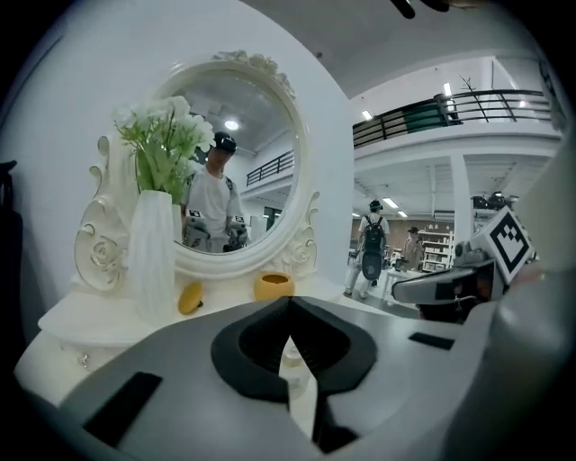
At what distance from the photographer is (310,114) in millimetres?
459

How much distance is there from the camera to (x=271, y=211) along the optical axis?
41.7 centimetres

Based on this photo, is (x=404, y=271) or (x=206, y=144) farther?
(x=404, y=271)

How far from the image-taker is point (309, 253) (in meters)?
0.465

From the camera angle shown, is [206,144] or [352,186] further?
[352,186]

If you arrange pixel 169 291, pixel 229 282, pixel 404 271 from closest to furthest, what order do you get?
pixel 169 291 < pixel 229 282 < pixel 404 271

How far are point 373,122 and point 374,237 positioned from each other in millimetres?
2729

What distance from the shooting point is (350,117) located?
0.736m

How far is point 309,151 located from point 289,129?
0.111 meters

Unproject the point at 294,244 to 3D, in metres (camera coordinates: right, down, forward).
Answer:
(0.019, 0.048, 0.424)

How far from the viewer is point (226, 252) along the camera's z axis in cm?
31.8

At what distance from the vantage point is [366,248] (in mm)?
2128

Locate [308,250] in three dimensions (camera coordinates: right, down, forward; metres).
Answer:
(0.068, 0.074, 0.462)

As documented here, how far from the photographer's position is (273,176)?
0.423 meters

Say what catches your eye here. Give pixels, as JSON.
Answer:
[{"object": "bottle", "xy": [290, 357]}]

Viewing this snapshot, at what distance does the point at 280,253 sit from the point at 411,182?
13.261ft

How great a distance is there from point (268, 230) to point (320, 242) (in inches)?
9.38

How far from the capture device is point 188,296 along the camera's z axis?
0.213m
